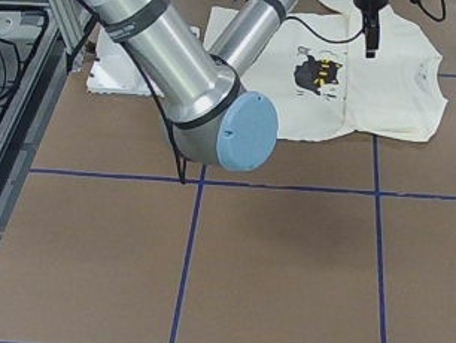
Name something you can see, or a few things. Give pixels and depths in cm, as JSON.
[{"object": "cream cat print shirt", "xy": [319, 78], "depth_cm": 145.2}]
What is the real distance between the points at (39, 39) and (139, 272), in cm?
196.2
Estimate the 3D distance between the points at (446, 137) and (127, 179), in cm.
76.5
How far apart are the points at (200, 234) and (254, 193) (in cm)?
15.6
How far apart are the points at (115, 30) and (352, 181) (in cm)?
70.9
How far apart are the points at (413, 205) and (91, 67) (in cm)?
90.2
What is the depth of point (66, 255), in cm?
114.6
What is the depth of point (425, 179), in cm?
126.3
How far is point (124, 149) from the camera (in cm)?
130.9
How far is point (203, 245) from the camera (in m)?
1.16
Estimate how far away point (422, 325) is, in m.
1.06
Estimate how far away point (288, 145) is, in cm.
131.6
